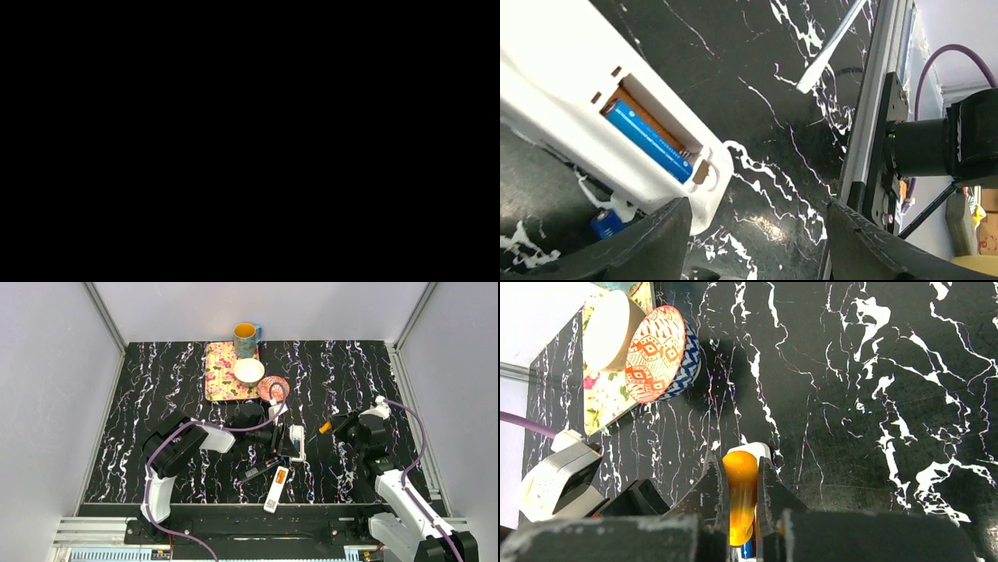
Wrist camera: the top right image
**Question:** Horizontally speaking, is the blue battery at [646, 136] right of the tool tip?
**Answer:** No

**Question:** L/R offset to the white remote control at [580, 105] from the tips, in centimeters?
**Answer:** 5.7 centimeters left

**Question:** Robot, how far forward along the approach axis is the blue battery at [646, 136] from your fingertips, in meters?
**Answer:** Approximately 0.013 meters

